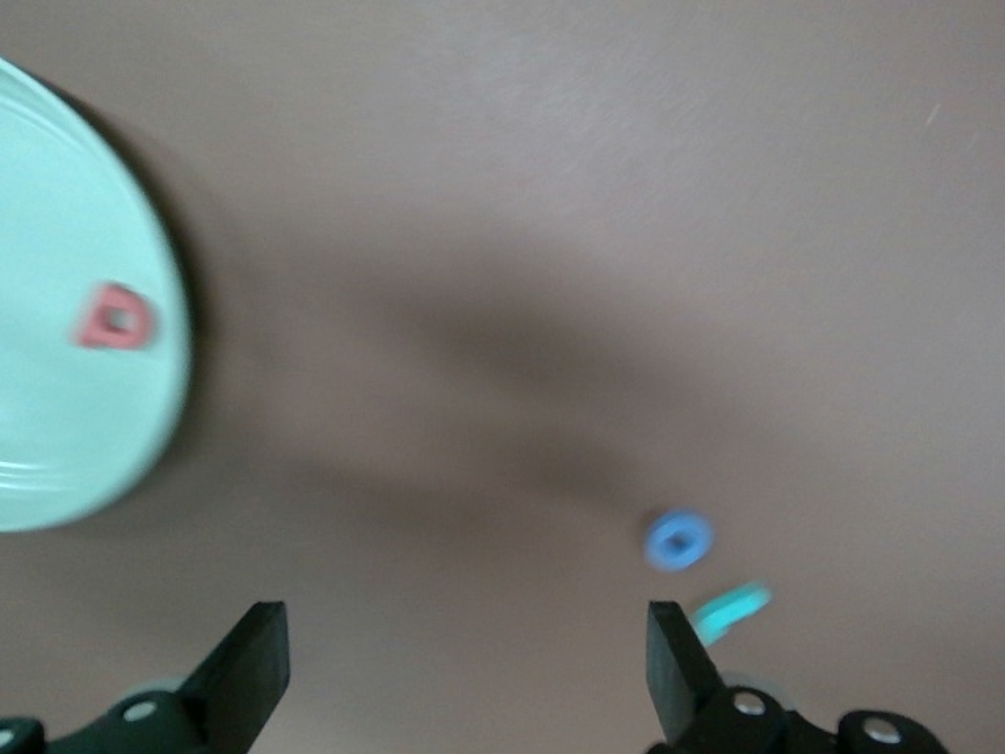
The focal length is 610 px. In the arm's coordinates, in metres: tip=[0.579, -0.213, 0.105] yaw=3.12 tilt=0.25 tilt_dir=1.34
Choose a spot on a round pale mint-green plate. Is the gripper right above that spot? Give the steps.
Round pale mint-green plate: at (88, 412)
Going straight down, the gripper lands at: (496, 441)
Error right in the picture ≈ -0.179 m
Error up in the picture ≈ 0.018 m
Picture right, in the arm's axes = (cos(yaw), sin(yaw)) = (cos(3.12), sin(3.12)) = (-1.000, 0.022)
Picture up, in the arm's axes = (-sin(yaw), cos(yaw)) = (-0.022, -1.000)
Move = error right × picture right + error up × picture up = -0.179 × (-1.000, 0.022) + 0.018 × (-0.022, -1.000) = (0.179, -0.022) m
New position = tip + move = (0.579, -0.213) + (0.179, -0.022) = (0.758, -0.235) m
Length of the move = √(0.179² + (-0.022)²) = 0.180 m
Lined up (within 0.02 m)? 0.180 ≥ 0.02, so no
